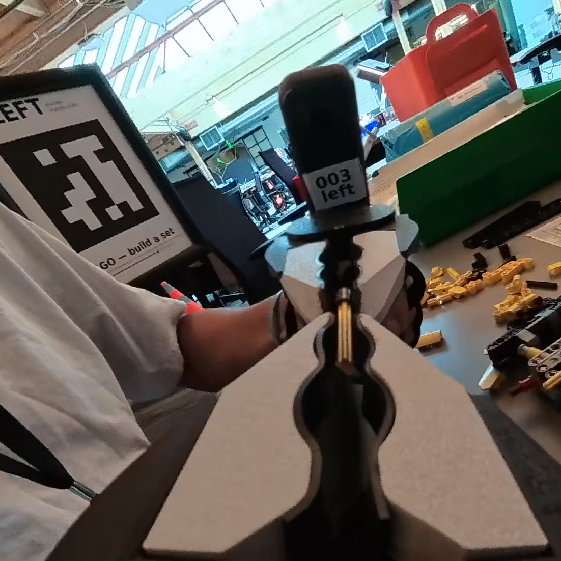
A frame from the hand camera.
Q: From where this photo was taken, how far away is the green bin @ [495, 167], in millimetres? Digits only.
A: 528
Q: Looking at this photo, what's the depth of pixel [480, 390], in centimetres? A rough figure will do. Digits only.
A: 25
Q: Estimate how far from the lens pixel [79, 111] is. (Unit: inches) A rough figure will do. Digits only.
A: 28
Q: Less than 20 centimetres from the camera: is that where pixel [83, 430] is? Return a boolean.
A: False
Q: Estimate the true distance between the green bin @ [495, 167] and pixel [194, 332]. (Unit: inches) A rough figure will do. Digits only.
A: 17
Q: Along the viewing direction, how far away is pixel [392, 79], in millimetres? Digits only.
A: 1591
